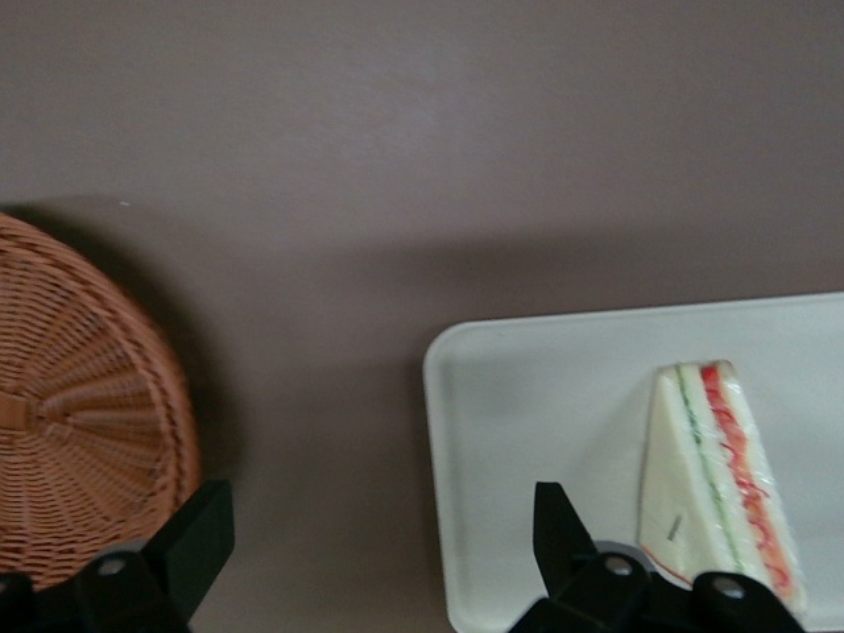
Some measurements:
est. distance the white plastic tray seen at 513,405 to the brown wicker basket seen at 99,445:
0.293 meters.
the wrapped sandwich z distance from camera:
0.297 meters.
